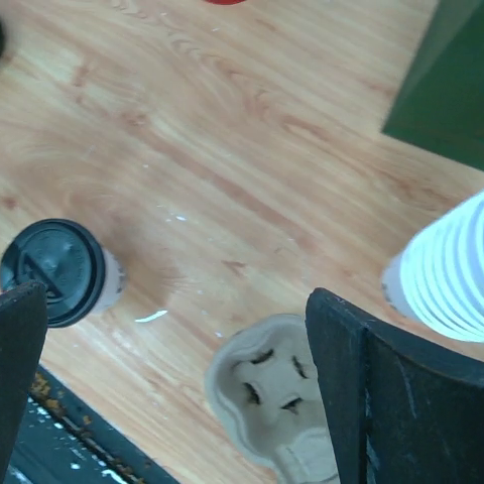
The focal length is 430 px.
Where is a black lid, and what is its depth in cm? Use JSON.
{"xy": [52, 256], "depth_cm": 34.7}
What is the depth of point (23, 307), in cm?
12.8
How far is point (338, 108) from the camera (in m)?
0.453
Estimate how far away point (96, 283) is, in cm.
34.5
